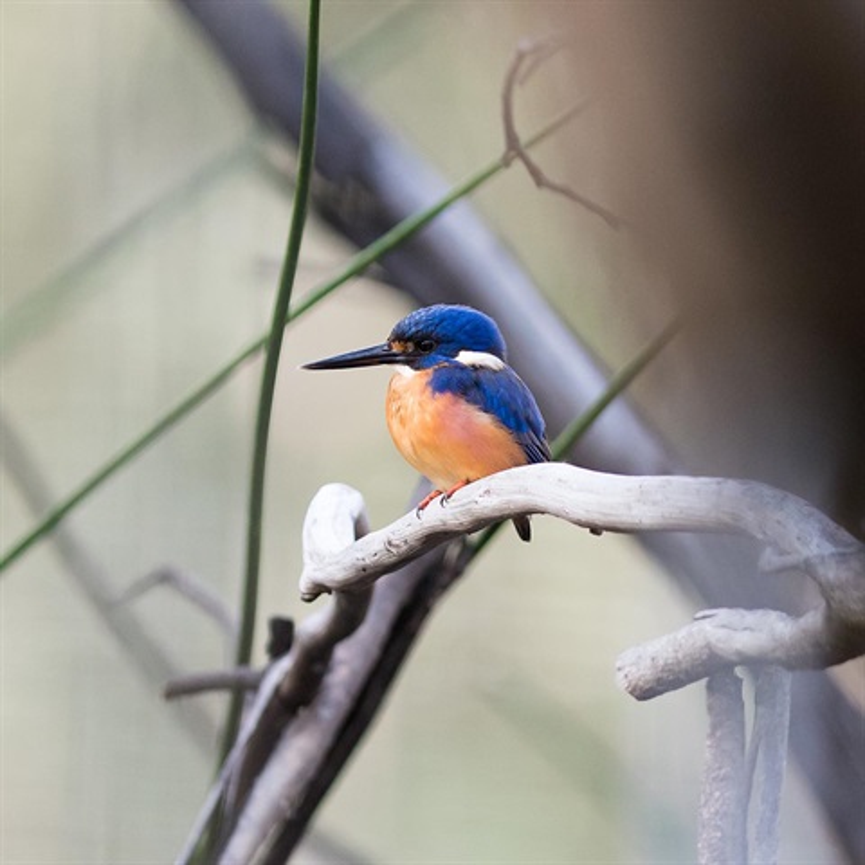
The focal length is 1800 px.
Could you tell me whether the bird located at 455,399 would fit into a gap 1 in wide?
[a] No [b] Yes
a
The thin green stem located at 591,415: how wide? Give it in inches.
0.3 in
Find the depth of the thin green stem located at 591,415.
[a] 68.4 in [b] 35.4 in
b
